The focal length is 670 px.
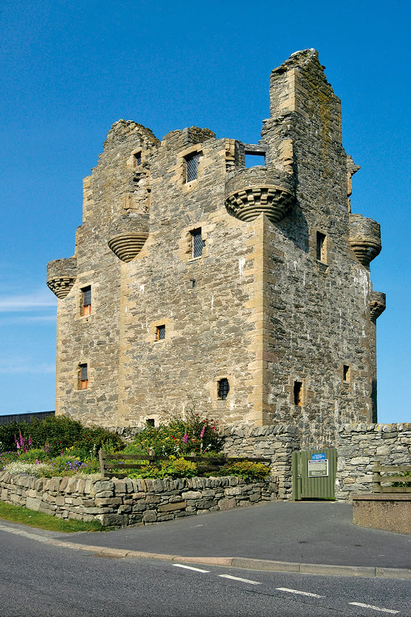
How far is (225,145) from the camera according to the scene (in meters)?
24.5

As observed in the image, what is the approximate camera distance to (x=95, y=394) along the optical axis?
29.5 metres

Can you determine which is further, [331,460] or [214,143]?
[214,143]

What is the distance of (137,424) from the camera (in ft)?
85.2

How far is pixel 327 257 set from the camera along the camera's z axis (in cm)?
2569

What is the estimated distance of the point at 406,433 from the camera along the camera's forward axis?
17203mm

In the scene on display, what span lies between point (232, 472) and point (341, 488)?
3.16 meters

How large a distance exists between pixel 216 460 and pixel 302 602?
10942 millimetres

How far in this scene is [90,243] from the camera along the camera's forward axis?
31.7 m

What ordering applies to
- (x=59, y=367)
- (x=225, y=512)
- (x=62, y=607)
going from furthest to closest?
(x=59, y=367)
(x=225, y=512)
(x=62, y=607)

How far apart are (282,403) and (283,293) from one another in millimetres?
3753

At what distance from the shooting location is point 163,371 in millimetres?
25328

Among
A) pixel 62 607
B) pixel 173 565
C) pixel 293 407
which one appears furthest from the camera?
pixel 293 407

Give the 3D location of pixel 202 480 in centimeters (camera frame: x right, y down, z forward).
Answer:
(-8, 464, 1805)

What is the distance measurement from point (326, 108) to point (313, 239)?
6.22 metres

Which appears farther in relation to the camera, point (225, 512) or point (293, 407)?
point (293, 407)

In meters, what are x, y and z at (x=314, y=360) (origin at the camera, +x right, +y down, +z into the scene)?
(3.89, 1.86, 23.83)

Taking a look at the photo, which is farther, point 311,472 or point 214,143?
point 214,143

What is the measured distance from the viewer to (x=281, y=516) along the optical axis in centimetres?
1641

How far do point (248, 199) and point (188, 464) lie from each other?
30.0 ft

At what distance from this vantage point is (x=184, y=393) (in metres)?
24.2

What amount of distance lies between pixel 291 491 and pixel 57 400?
1491cm

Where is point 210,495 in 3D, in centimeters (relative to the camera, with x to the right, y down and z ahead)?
(13, 502, 1805)
